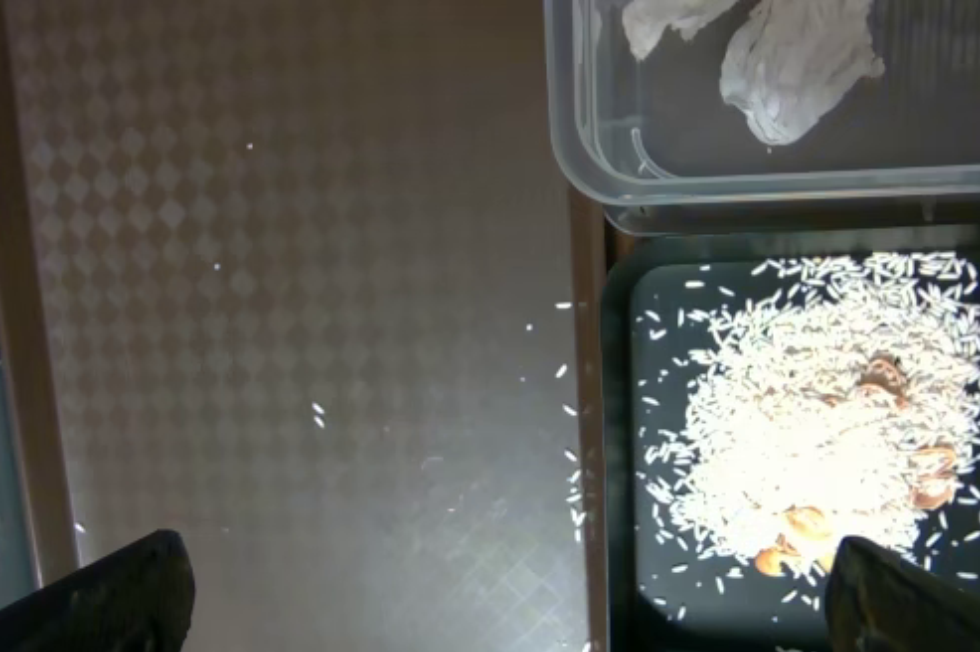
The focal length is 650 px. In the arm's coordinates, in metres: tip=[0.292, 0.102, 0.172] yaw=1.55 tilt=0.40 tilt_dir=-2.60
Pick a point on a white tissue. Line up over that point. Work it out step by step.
White tissue: pixel (800, 50)
Going straight down, the gripper lands at: (596, 399)
Gap right in the image ≈ 0.069 m
Gap up in the image ≈ 0.128 m
Image right, in the arm's axes = (cos(yaw), sin(yaw)) = (cos(1.55), sin(1.55)) = (0.021, 1.000)
Image up, in the arm's axes = (-sin(yaw), cos(yaw)) = (-1.000, 0.021)
Move = gap right × image right + gap up × image up = 0.069 × (0.021, 1.000) + 0.128 × (-1.000, 0.021) = (-0.127, 0.072) m
New position = tip + move = (0.292, 0.102) + (-0.127, 0.072) = (0.165, 0.174) m
Length of the move = √((-0.127)² + 0.072²) = 0.146 m
Lined up already (within 0.02 m)? 0.146 ≥ 0.02, so no
